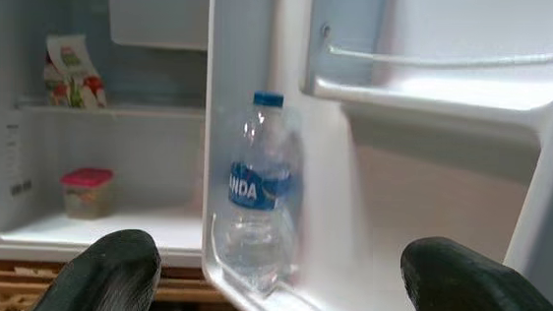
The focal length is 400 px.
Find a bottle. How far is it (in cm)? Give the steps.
Pixel: (252, 236)
Edges: (253, 107), (253, 288)
Size in the image = 288 - 107 = 181 px
Actual size ≈ 17.8 cm
Distance = focal length * actual size / size in the image = 400 * 17.8 / 181 = 39.3 cm
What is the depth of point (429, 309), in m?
0.090
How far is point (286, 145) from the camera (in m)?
0.373
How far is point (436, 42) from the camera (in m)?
0.268
